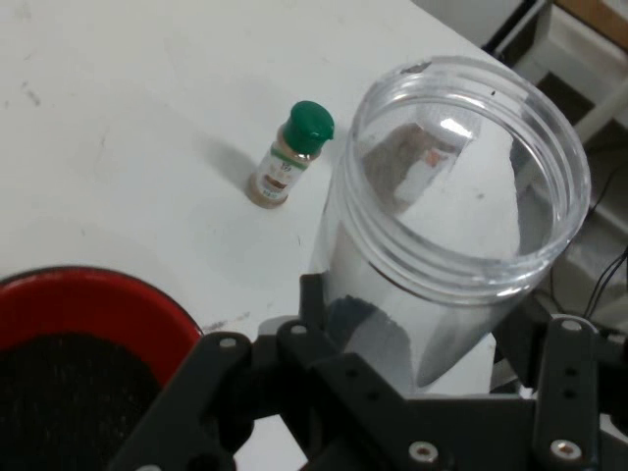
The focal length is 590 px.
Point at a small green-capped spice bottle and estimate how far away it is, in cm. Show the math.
Location: (308, 128)
Edges: (271, 144), (307, 166)
Apparent size = sqrt((307 - 271)^2 + (166 - 144)^2) = 42 px
Real size: about 3.3 cm
Distance from the camera = focal length * real size / apparent size = 590 * 3.3 / 42 = 46.4 cm
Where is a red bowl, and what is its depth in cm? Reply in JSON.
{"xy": [108, 304], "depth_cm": 36.0}
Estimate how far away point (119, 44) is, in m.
0.533
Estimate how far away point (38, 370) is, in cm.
33.9
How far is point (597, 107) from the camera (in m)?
1.160
